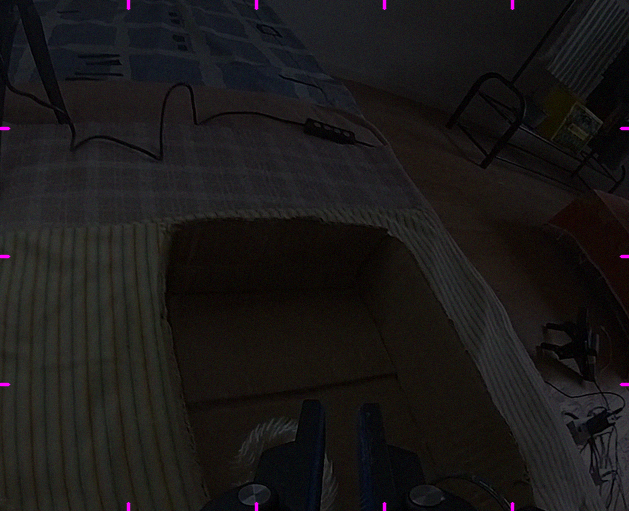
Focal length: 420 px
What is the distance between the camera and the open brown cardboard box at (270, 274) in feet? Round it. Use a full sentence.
From where the picture was taken, the open brown cardboard box at (270, 274) is about 1 ft away.
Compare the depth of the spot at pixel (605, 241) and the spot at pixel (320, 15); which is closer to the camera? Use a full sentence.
Looking at the spot at pixel (605, 241) and the spot at pixel (320, 15), what sits nearer the lens is the spot at pixel (605, 241).
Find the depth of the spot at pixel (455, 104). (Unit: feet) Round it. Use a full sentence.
In this image, the depth of the spot at pixel (455, 104) is roughly 7 ft.
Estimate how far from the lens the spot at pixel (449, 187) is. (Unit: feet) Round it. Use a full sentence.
The camera sees the spot at pixel (449, 187) at a depth of 5 ft.
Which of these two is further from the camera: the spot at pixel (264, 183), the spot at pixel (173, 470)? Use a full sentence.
Checking the spot at pixel (264, 183) against the spot at pixel (173, 470), the farther from the camera turns out to be the spot at pixel (264, 183).
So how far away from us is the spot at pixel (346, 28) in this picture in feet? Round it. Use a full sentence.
Measured from the camera, the spot at pixel (346, 28) is 5 ft away.
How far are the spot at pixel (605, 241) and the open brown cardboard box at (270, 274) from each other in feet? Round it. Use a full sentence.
The spot at pixel (605, 241) and the open brown cardboard box at (270, 274) sit about 5 ft from each other.
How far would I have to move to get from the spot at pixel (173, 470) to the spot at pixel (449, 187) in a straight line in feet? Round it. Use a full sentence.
The direct distance between the spot at pixel (173, 470) and the spot at pixel (449, 187) works out to 4 ft.
